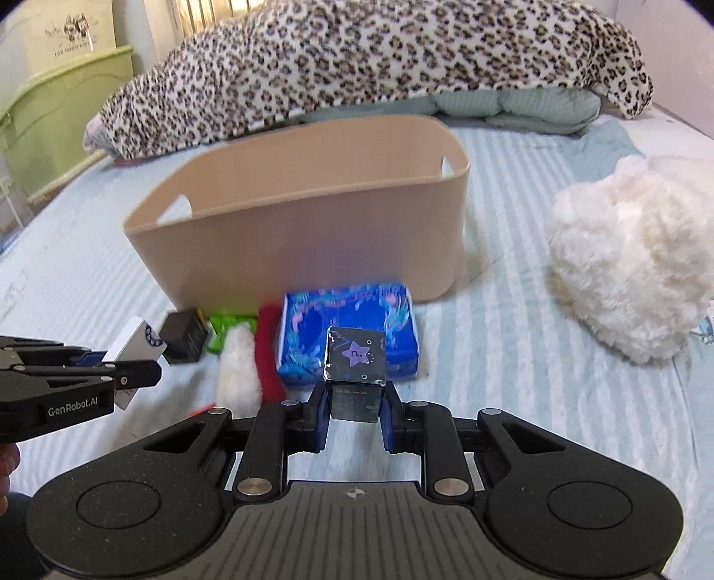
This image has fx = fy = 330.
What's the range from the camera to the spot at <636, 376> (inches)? 7.8 in
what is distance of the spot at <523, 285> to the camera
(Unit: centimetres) 27.7 cm
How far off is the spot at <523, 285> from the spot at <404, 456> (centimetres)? 18.6 cm
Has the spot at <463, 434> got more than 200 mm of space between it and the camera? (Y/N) N
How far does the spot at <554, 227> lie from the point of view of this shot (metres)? 0.215 m
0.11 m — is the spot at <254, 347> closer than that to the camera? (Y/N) N
